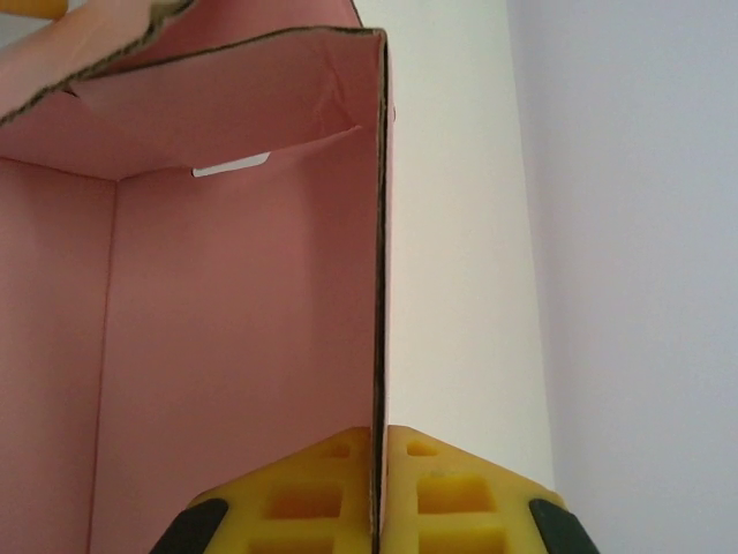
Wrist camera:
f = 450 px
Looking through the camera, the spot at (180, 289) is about 0.152 m away.
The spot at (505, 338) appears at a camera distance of 0.429 m.
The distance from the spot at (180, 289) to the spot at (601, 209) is 0.499 m.
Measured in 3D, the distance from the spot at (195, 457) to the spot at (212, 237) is 0.072 m.
